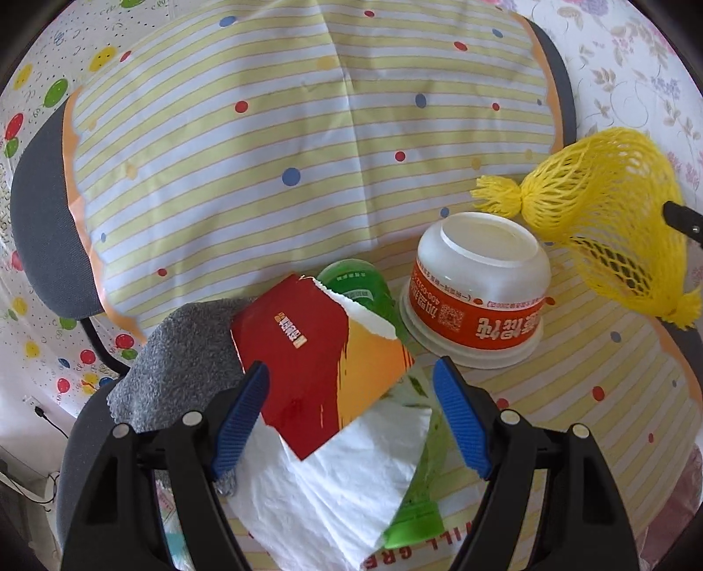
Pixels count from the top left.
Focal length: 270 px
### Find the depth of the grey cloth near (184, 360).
172 millimeters

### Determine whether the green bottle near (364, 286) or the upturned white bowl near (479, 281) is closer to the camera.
The upturned white bowl

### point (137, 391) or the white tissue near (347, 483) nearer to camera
The white tissue near (347, 483)

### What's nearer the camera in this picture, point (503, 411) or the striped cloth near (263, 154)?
Point (503, 411)

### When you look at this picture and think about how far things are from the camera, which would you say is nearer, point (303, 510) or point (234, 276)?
Point (303, 510)

